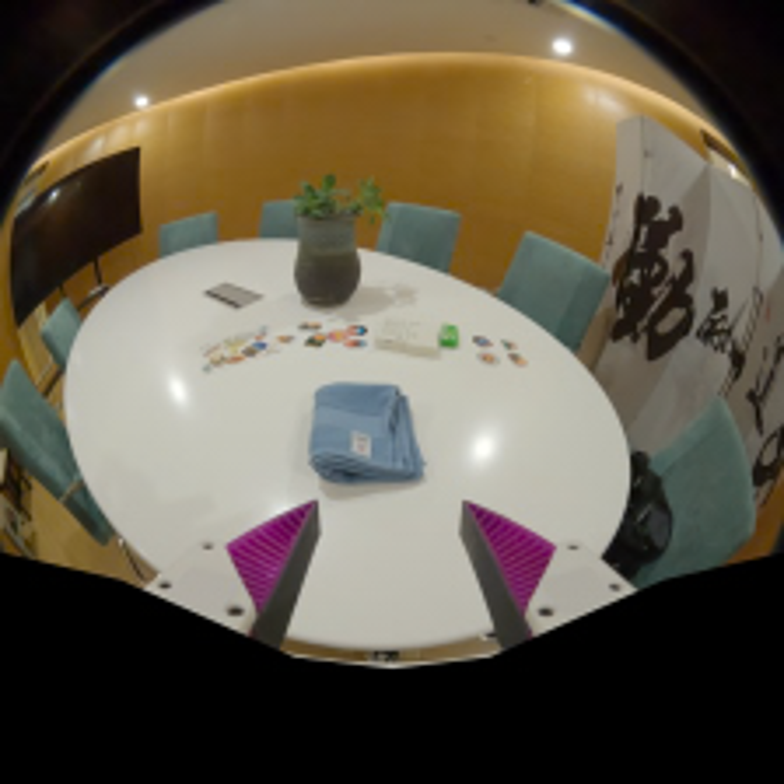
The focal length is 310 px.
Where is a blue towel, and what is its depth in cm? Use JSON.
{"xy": [362, 432], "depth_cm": 47.6}
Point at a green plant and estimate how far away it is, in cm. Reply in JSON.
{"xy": [327, 201], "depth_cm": 70.8}
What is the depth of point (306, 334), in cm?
76.8
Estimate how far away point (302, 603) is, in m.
0.304
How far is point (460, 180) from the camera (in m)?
2.295
